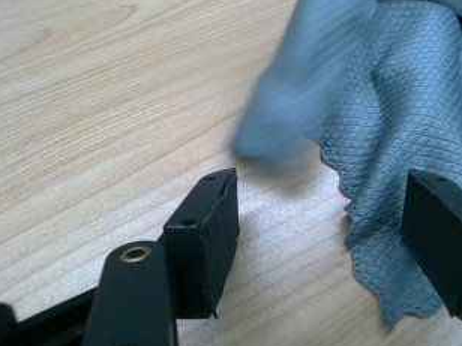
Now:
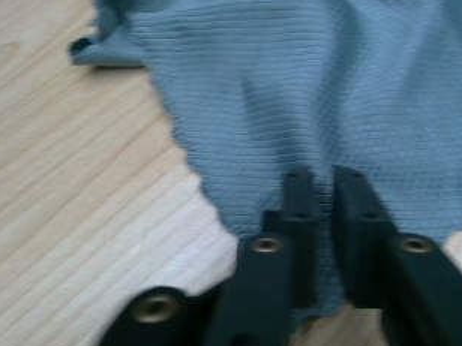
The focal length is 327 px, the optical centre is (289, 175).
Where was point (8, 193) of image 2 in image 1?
[102, 136]
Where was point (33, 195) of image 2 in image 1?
[127, 143]
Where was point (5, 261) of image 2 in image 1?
[88, 198]
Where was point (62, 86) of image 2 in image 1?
[171, 51]
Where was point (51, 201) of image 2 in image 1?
[144, 152]
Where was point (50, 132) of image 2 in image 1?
[152, 89]
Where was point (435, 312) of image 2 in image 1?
on the gripper
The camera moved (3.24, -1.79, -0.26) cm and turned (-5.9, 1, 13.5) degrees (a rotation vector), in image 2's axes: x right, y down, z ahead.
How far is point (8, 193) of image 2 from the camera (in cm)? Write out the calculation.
In image 1: (102, 136)
Lens distortion: small
Without the rotation = (102, 136) rotated by (5.9, -1, -13.5) degrees = (84, 148)
Parallax in x = 84 - 8 = 76 px
Pixels from centre = 84 - 289 = -205 px
Depth = (focal length · move right - pixels from centre · move ahead) / parallax = (327 · 3.24 - (-205) · (-0.26)) / 76 = (1059.48 - 53.3) / 76 = 1006.18 / 76 = 13.2 cm
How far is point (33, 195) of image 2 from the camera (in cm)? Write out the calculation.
In image 1: (127, 143)
Lens distortion: small
Without the rotation = (127, 143) rotated by (5.9, -1, -13.5) degrees = (111, 149)
Parallax in x = 111 - 33 = 78 px
Pixels from centre = 111 - 289 = -178 px
Depth = (focal length · move right - pixels from centre · move ahead) / parallax = (327 · 3.24 - (-178) · (-0.26)) / 78 = (1059.48 - 46.28) / 78 = 1013.2 / 78 = 13.0 cm
